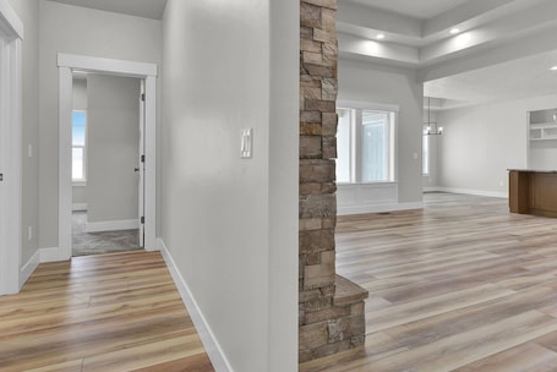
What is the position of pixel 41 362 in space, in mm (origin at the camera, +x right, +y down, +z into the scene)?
(-1242, 915, 1797)

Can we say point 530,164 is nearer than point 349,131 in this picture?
No

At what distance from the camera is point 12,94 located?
2.60 meters

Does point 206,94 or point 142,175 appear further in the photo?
point 142,175

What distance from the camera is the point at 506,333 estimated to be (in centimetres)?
211

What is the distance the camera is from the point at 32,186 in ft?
10.3

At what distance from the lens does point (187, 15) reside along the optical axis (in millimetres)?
2391

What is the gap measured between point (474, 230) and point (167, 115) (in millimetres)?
4596

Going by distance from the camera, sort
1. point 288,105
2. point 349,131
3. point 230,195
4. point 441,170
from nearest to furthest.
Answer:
point 288,105 → point 230,195 → point 349,131 → point 441,170

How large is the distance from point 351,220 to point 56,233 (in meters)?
4.31

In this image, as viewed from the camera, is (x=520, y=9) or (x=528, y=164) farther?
(x=528, y=164)

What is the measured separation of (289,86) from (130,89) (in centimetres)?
486

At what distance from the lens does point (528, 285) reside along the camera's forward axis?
2.90 metres

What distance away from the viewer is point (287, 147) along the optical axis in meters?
1.12

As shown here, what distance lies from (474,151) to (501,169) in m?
0.99

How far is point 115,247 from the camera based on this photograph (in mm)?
4095

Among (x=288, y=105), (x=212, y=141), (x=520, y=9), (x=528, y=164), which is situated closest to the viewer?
(x=288, y=105)

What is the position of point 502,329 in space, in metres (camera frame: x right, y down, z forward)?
(1.36, 0.87, 2.16)

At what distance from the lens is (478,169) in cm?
1050

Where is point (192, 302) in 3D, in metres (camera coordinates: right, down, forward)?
(-0.58, 0.78, 2.32)

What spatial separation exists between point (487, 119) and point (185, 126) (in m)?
10.4

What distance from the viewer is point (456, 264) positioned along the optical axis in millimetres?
3433

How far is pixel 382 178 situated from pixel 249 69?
20.1 ft
